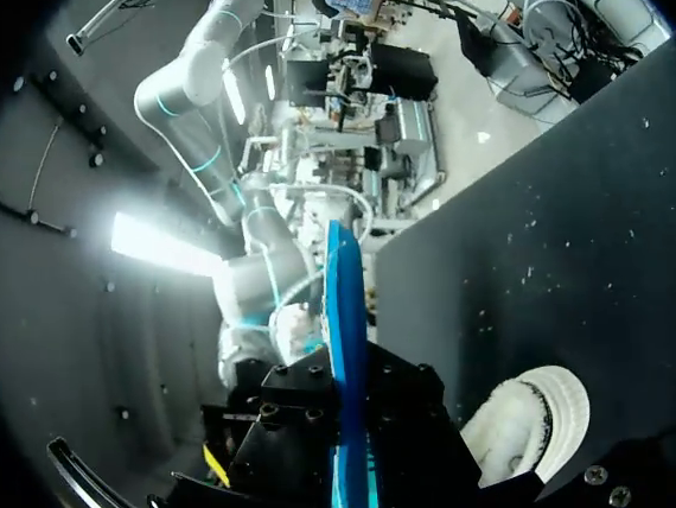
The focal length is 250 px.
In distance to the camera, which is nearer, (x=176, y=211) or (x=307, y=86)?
(x=307, y=86)

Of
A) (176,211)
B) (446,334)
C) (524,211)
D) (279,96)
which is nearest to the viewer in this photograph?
(524,211)

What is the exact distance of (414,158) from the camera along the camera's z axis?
1.986 meters

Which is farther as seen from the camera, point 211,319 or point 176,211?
point 211,319

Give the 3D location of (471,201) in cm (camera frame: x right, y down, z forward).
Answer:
(14.4, -5.8, 24.1)

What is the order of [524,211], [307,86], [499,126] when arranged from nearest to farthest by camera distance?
[524,211]
[499,126]
[307,86]

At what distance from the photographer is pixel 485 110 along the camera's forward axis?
1.069 metres

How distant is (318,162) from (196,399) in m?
4.610

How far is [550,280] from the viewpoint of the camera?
131 mm

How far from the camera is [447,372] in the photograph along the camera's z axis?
274mm

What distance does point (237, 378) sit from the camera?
269 mm

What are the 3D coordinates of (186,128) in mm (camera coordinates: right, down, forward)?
(-323, -263, 411)

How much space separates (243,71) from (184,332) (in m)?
4.948

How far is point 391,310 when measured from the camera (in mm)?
538

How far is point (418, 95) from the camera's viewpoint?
173.6 centimetres

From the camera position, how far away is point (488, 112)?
41.41 inches

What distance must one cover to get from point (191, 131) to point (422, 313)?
0.576 metres

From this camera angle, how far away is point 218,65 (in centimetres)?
34.5

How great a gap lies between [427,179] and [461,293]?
1739 mm

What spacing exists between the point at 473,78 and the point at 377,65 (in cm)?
76.4

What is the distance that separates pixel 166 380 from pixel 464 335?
3853 millimetres

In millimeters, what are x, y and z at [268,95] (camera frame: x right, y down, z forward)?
(-1692, -3736, 4924)

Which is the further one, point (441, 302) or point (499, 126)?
point (499, 126)
